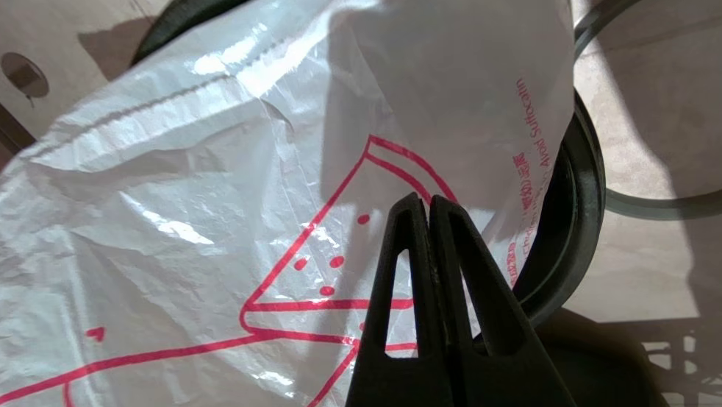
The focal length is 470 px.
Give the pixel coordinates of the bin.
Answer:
(566, 205)

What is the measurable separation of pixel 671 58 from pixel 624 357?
0.455 meters

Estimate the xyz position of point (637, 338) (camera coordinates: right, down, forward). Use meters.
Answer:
(0.389, 0.190, 0.632)

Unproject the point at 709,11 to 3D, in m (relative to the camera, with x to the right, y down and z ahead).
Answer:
(0.285, -0.157, 0.373)

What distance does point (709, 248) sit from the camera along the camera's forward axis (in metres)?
0.509

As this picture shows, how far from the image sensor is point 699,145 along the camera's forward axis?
1.448 feet

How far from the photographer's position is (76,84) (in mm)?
628

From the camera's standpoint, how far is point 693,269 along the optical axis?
53.4cm

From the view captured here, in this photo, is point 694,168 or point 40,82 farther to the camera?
point 40,82

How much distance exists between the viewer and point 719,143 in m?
0.435

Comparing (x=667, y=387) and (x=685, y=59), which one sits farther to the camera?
(x=667, y=387)

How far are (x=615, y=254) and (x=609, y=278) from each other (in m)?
0.043

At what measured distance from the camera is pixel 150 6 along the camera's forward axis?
1.713 feet

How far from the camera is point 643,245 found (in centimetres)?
53.1

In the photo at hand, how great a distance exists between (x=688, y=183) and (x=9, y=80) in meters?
0.834

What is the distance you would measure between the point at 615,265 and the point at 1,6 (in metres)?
0.788

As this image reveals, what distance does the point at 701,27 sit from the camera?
38.2 cm
